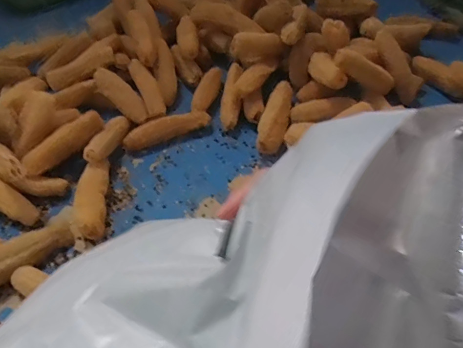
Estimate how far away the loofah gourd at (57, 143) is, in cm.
104.5
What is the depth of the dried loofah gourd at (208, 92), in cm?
123.5
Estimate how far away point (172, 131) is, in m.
1.111
